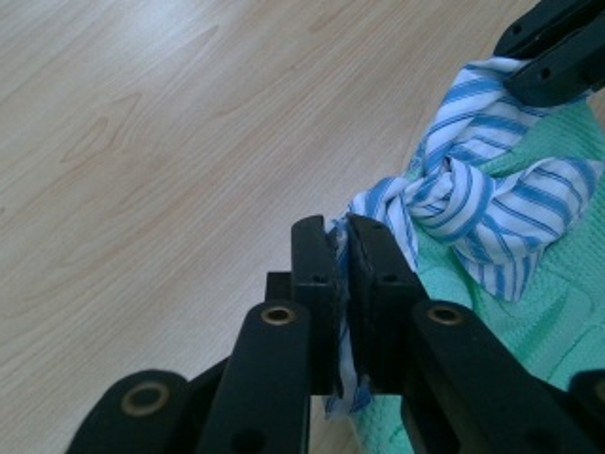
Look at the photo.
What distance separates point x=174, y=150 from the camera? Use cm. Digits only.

23.0

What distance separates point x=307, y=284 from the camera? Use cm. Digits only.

7.6

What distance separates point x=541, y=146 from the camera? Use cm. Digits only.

13.1

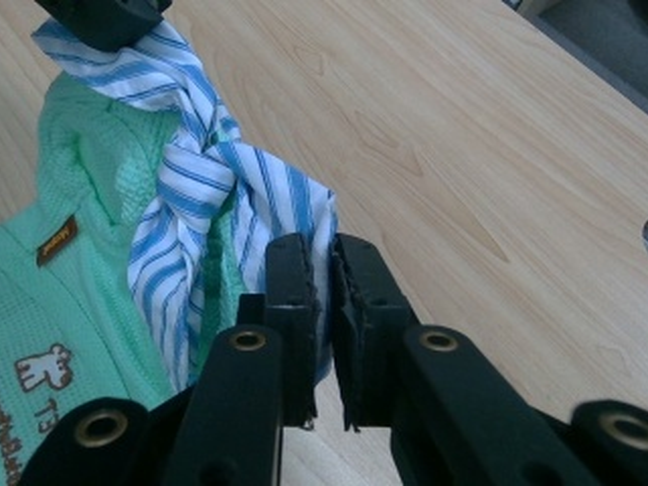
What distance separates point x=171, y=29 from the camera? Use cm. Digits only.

12.7

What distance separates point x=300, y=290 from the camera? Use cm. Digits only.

7.5

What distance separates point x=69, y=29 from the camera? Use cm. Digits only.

11.8

